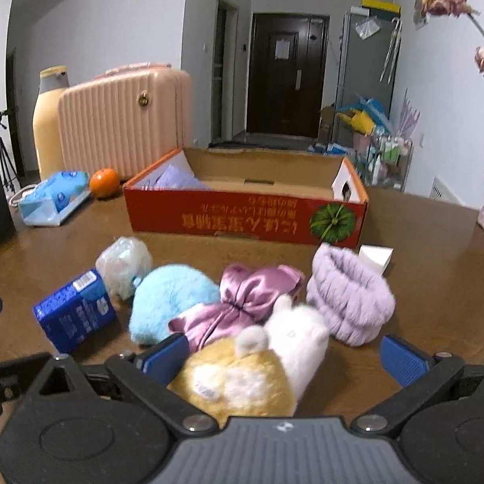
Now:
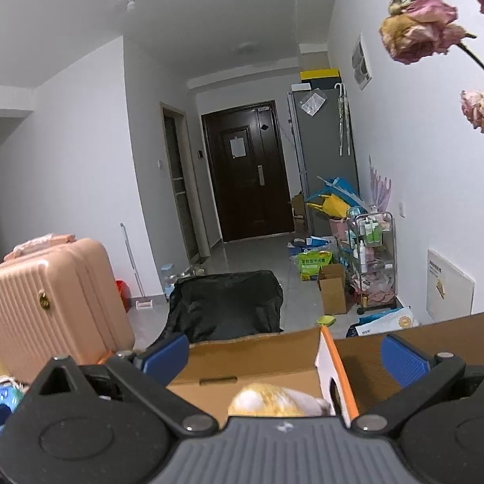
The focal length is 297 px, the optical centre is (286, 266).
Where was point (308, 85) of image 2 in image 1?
[367, 12]
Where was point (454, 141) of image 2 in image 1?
[481, 94]
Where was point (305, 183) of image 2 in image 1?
[339, 97]
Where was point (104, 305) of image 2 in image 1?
[183, 116]
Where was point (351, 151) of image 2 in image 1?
[391, 79]
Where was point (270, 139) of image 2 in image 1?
[315, 49]
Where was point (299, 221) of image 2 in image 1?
[324, 130]
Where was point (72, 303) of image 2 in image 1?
[167, 105]
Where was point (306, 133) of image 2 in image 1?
[353, 52]
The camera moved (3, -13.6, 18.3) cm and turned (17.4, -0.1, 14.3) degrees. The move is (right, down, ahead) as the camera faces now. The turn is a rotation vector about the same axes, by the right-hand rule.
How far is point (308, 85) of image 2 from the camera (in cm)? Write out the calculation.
In image 1: (367, 12)
Lens distortion: too large to triangulate
Depth ≈ 243.1 cm
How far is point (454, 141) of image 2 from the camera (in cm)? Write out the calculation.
In image 1: (481, 94)
Lens distortion: too large to triangulate
Depth ≈ 86.2 cm
